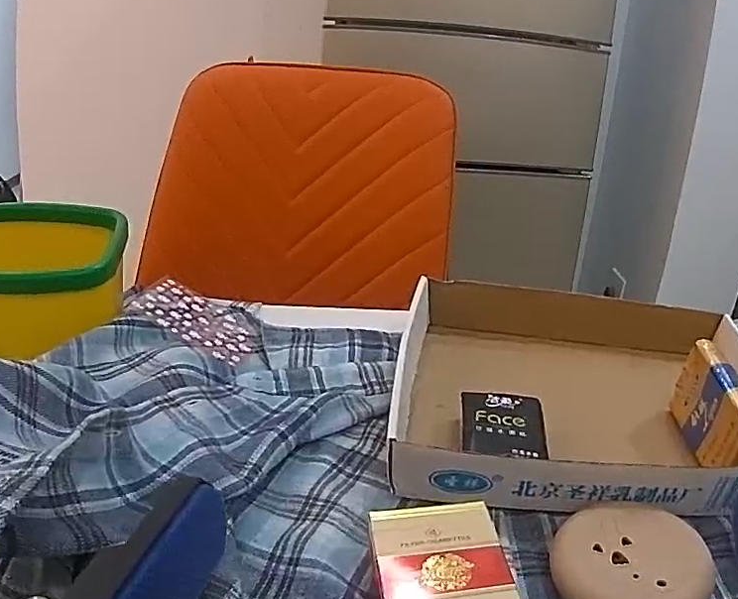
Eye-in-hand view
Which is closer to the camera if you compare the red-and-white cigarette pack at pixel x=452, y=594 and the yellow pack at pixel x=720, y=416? The red-and-white cigarette pack.
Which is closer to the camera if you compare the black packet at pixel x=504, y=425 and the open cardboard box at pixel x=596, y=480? The open cardboard box.
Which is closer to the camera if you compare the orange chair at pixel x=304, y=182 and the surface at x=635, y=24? The orange chair at pixel x=304, y=182.
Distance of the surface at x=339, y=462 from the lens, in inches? 13.2 in.
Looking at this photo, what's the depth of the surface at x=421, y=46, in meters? 0.993 m.
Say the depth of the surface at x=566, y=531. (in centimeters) 26.6 cm.
